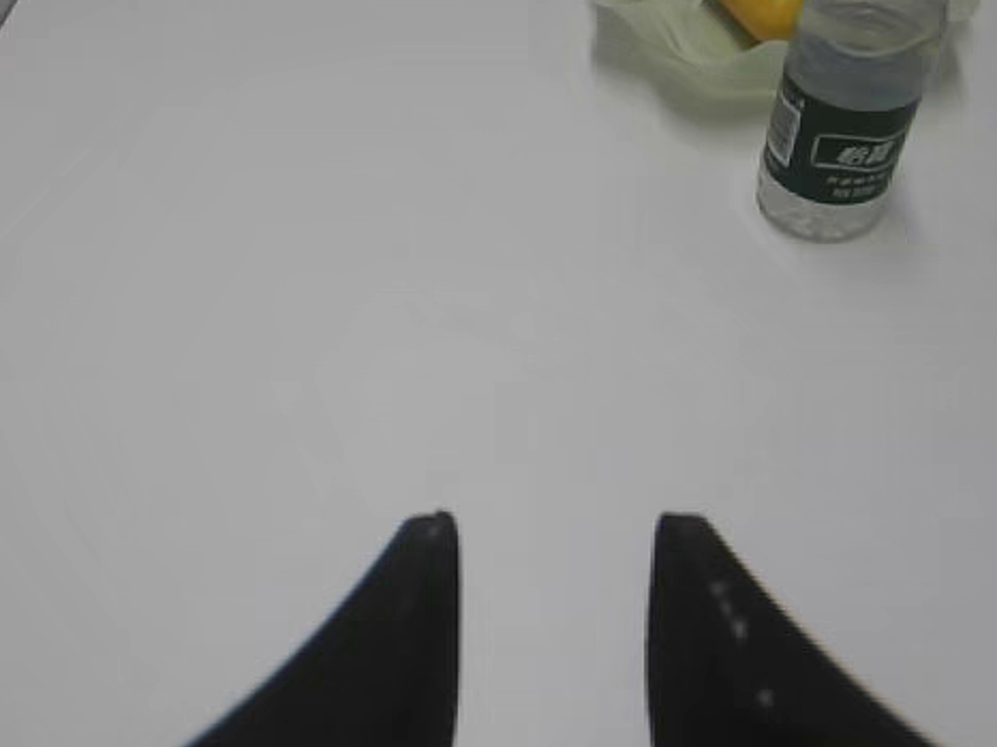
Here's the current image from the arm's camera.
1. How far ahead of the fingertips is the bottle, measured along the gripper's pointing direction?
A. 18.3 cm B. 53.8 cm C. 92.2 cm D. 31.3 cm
D
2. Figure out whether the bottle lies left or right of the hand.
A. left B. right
B
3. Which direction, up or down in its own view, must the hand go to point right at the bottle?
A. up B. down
A
